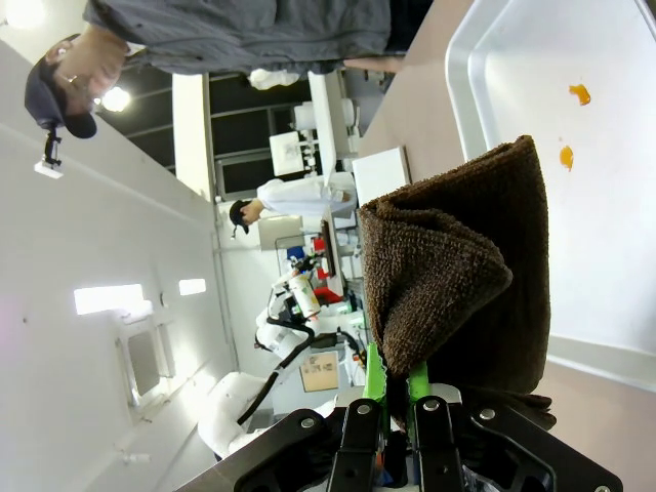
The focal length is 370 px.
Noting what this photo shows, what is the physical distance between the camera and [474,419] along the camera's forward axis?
0.089 m

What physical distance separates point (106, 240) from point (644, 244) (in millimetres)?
3070

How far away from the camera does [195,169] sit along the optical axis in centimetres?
565.0

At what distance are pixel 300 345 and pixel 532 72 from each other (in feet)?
3.211

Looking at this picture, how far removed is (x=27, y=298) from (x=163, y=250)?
2247mm

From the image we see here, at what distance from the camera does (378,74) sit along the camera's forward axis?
2158 millimetres

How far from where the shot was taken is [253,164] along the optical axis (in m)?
6.225

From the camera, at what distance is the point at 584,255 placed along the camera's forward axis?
0.847ft

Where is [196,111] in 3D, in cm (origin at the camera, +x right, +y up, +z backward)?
(-209.4, 242.7, -566.1)

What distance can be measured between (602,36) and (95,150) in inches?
124.63

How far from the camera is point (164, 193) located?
408.2cm

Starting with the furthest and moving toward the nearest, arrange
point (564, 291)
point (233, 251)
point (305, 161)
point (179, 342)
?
point (233, 251)
point (305, 161)
point (179, 342)
point (564, 291)

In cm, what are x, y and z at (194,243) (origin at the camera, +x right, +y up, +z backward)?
(-177.4, 19.3, -497.5)

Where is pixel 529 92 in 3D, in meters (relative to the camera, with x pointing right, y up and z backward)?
(0.194, 0.154, -0.290)

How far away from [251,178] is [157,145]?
5.604ft

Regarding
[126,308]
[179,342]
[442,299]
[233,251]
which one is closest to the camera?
[442,299]

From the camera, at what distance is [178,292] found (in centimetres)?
401.1

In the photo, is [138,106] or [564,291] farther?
[138,106]

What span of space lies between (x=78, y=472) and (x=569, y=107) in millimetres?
2482

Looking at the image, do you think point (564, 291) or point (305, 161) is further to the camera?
point (305, 161)

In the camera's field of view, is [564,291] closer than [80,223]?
Yes

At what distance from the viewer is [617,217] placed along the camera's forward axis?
8.42 inches

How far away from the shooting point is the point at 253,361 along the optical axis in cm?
576.2
